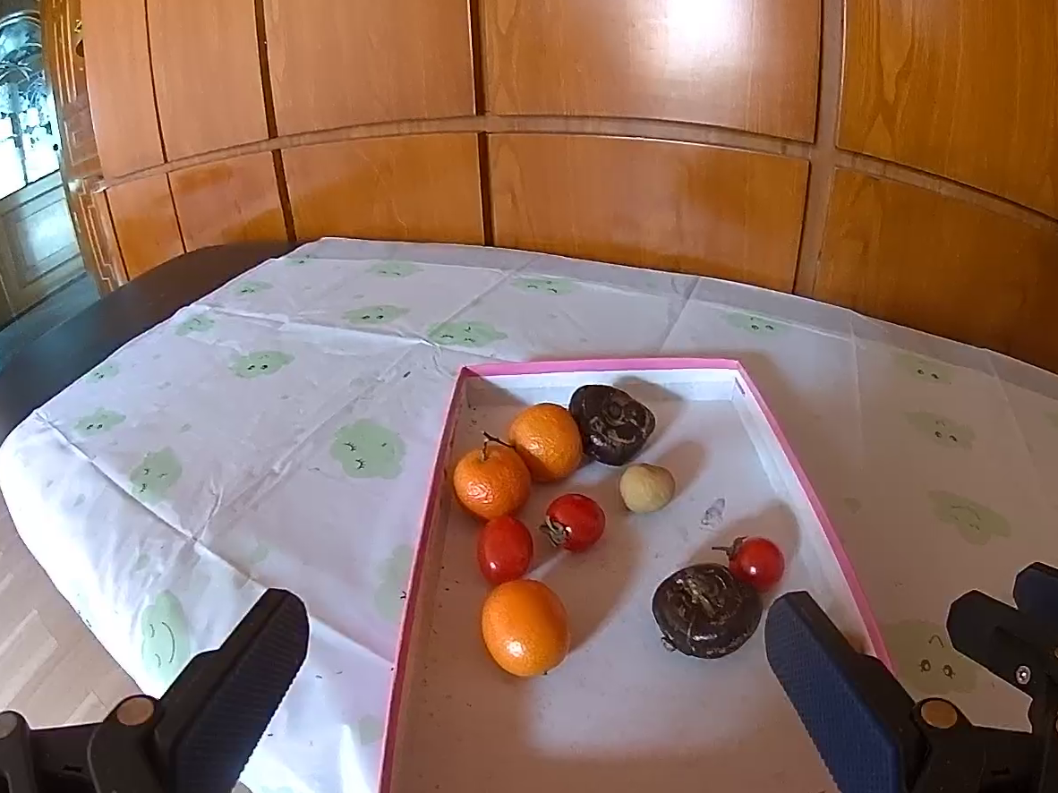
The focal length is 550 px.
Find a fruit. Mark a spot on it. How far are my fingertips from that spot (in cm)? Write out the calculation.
Where the fingertips would meet: pixel (534, 573), depth ~ 13.1 cm
Fruit: pixel (541, 434), depth ~ 28.7 cm
Forward = object depth - fingertip depth = 28.7 - 13.1 = 15.6 cm
Right of the fingertips ~ 0.4 cm
Down from the fingertips ~ -3.3 cm
Straight-line distance = sqrt(forward**2 + right**2 + down**2) = sqrt(15.6**2 + 0.4**2 + (-3.3)**2) = 16.0 cm
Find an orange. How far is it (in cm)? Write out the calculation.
Position in the image: (522, 617)
Opposite edges: (482, 636), (567, 619)
Size in pixels = sqrt((567 - 482)**2 + (636 - 619)**2) = 87 px
Actual size ~ 3.3 cm
Distance = focal length * actual size / size in pixels = 550 * 3.3 / 87 = 20.9 cm
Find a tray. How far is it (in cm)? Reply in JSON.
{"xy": [641, 766], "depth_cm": 17.6}
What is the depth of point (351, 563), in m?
0.264
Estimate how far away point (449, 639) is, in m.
0.227
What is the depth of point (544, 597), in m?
0.209
